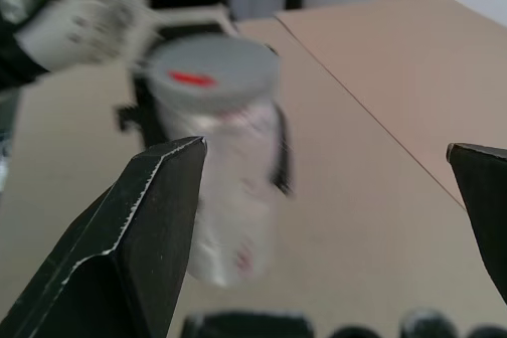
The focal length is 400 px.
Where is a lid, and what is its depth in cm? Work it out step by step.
Position in the image: (208, 72)
Opposite edges: (148, 73), (278, 73)
Apparent span = 278 − 148 = 130 px
True span ≈ 5.0 cm
Depth = focal length × true span ÷ apparent span = 400 × 5.0 ÷ 130 = 15.4 cm
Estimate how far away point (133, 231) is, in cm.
6.1
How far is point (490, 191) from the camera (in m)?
0.08
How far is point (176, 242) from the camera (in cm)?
7.9
